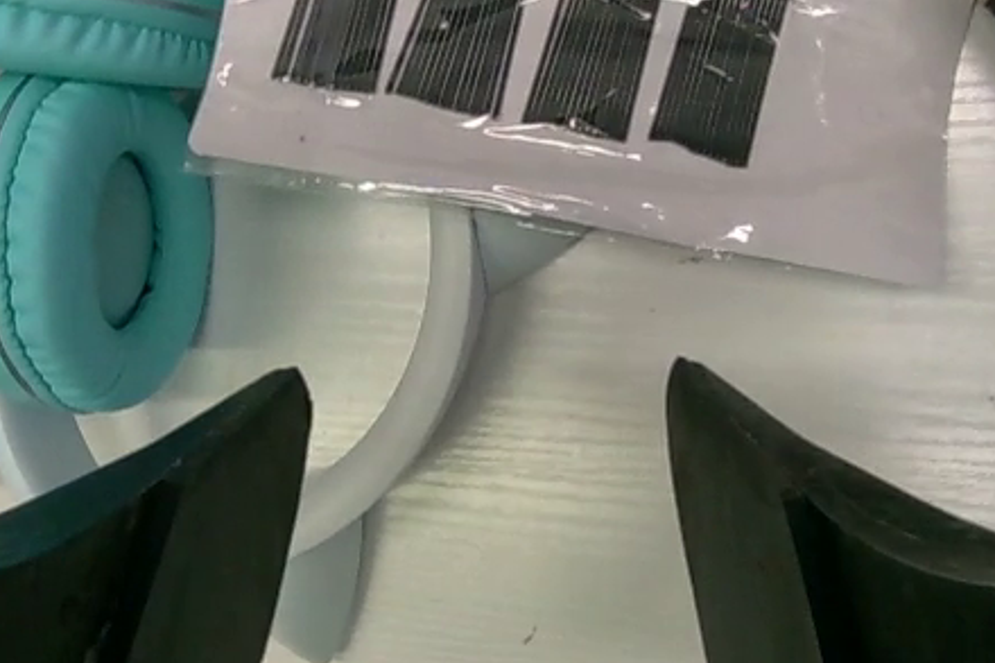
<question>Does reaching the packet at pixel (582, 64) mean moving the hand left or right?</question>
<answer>The packet at pixel (582, 64)? right.</answer>
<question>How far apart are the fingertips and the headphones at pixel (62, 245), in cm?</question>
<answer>11.2cm in a straight line.</answer>
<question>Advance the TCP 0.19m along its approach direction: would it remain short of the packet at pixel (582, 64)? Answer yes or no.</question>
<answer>no</answer>
